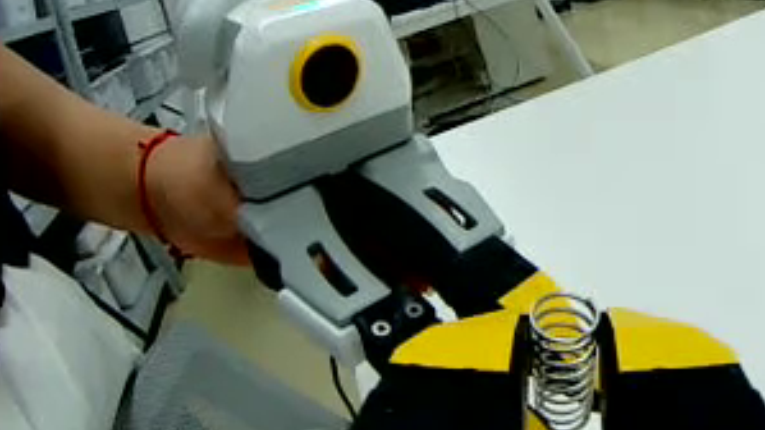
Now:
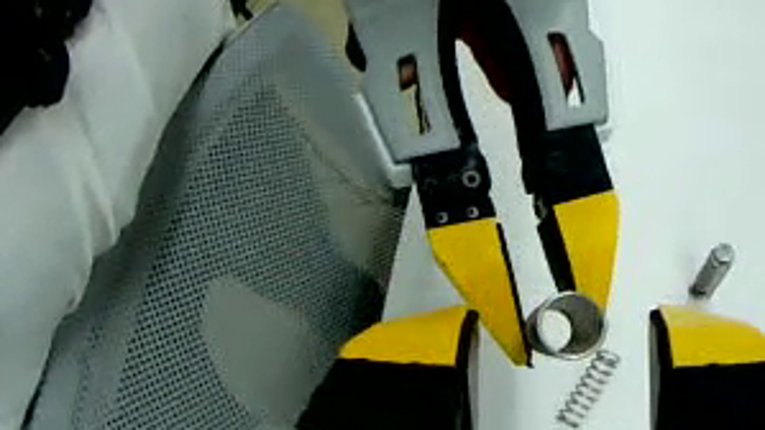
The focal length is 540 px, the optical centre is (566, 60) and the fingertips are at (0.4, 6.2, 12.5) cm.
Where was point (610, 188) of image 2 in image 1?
[536, 270]
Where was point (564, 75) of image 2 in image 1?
[451, 213]
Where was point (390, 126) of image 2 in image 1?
[324, 304]
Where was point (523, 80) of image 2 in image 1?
[419, 230]
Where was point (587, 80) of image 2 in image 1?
[472, 209]
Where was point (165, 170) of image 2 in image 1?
out of view
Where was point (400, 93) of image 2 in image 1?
[321, 274]
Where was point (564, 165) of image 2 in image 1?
[488, 270]
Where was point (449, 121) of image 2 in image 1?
[372, 278]
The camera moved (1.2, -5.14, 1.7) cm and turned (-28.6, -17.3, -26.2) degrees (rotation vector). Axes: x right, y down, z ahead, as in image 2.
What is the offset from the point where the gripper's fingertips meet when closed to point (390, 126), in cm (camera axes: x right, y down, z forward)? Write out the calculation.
Same point in image 1: (324, 304)
Lens distortion: too large to triangulate
Estimated depth ≈ 15.7 cm
Right of the camera ≈ -5.4 cm
Down from the camera ≈ 2.0 cm
From the fingertips = (right, down, depth) − fingertips = (-5.4, 2.0, 15.7) − (0.4, 6.2, 12.5) = (-5.8, -4.2, 3.2) cm
If I closed now, would that point be between the fingertips? no
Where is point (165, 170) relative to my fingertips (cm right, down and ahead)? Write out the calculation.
Same point in image 1: out of view, so can't triangulate
Estimated depth ≈ 23.5 cm
Right of the camera ≈ -22.3 cm
Down from the camera ≈ 6.1 cm
From the fingertips = (right, down, depth) − fingertips = (-22.3, 6.1, 23.5) − (0.4, 6.2, 12.5) = (-22.7, -0.1, 11.0) cm
If I closed now, would that point be between the fingertips? no
